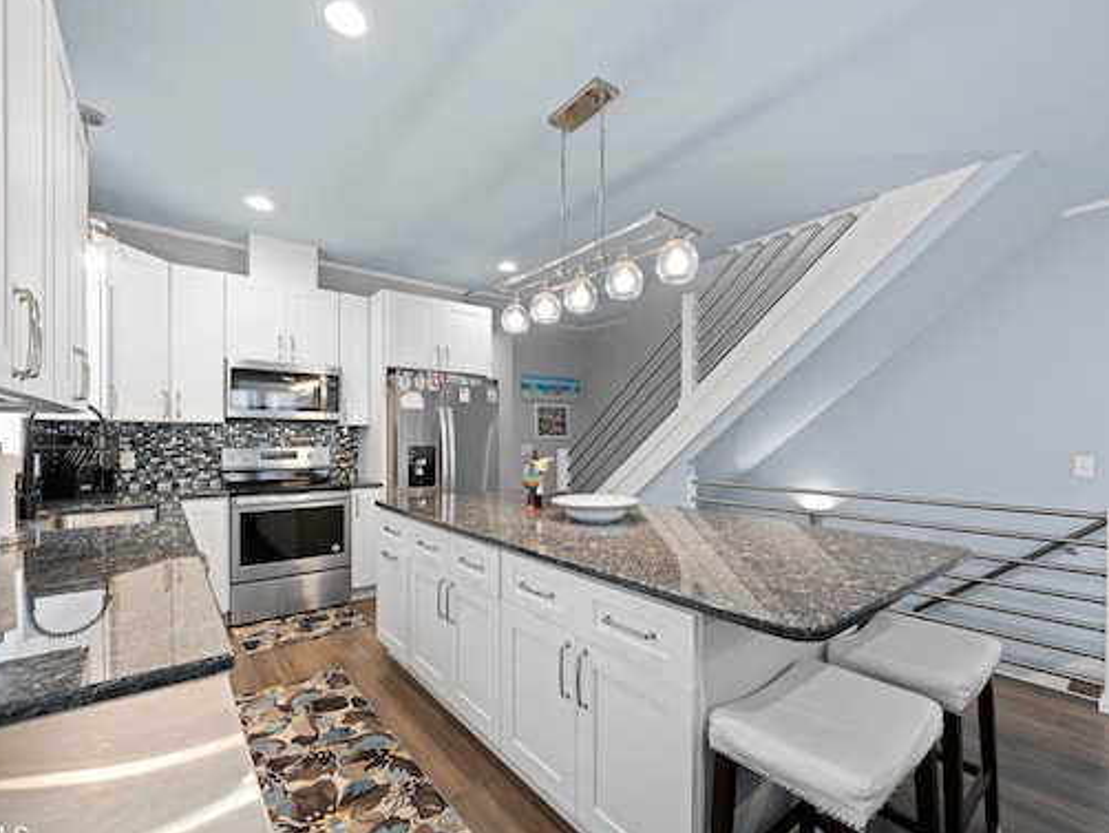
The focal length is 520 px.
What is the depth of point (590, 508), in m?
2.162
